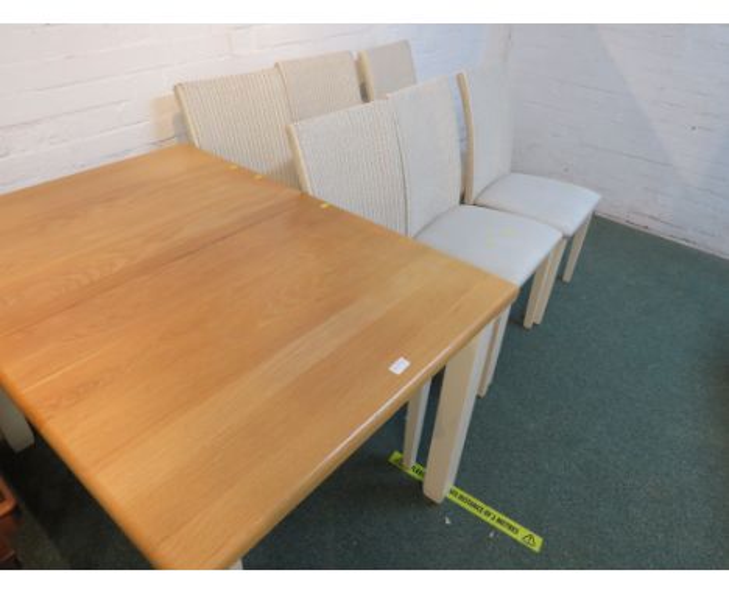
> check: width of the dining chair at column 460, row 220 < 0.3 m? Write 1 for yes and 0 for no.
0
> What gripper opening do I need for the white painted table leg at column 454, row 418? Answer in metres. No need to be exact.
roughly 0.1 m
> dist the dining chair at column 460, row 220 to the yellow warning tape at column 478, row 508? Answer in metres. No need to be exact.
roughly 1.0 m
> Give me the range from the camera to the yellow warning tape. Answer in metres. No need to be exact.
roughly 1.9 m
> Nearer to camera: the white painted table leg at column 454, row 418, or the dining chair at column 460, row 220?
the white painted table leg
